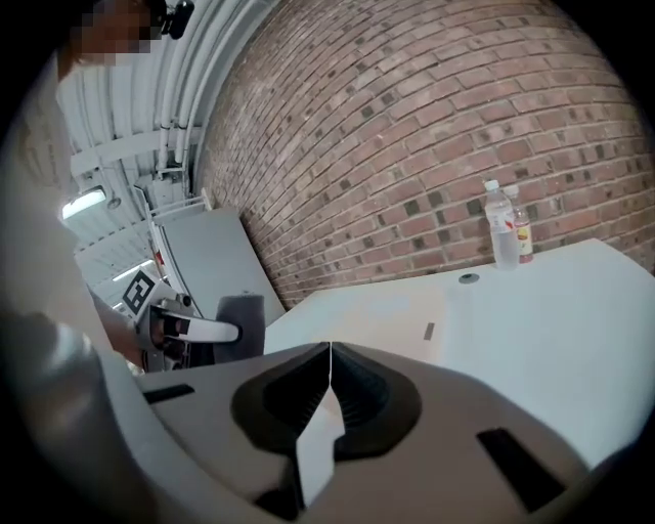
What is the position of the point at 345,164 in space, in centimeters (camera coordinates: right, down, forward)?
(5.6, -37.5, 50.4)

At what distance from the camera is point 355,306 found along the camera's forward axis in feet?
1.718

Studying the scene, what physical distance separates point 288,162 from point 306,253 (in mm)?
471

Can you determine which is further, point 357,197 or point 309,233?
point 309,233

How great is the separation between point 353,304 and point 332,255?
0.268m

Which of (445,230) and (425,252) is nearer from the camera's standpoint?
(445,230)

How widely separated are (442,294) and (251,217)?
117.7 cm

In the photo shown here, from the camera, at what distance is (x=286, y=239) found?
0.880m

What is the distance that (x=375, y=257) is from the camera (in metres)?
0.594

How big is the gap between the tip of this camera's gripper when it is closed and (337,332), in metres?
0.351

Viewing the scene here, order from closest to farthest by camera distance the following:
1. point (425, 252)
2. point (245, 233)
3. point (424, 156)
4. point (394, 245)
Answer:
point (424, 156)
point (425, 252)
point (394, 245)
point (245, 233)

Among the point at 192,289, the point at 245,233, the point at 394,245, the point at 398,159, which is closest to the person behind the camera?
the point at 398,159

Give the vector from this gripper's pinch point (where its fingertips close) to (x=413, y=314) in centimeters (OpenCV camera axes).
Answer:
(21.4, 6.7, 23.9)

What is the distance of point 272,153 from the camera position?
0.667m

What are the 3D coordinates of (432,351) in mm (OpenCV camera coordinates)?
(185, 155, 228)

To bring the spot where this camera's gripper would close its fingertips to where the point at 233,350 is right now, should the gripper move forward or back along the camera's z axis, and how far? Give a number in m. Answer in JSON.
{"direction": "forward", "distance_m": 0.053}

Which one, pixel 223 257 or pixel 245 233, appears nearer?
pixel 223 257

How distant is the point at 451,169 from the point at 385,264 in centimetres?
39.2

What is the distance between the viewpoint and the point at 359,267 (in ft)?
2.157

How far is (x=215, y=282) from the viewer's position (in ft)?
2.636

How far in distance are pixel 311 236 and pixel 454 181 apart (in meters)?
0.617

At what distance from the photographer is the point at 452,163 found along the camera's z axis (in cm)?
31.8

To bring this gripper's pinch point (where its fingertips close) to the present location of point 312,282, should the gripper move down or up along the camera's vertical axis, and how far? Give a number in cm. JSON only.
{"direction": "down", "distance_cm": 4.5}

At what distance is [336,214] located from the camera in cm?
61.8

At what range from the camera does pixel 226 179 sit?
1044mm

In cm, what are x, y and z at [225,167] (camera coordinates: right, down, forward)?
(-85.2, -80.8, 98.8)

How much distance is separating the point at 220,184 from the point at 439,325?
1.753 metres
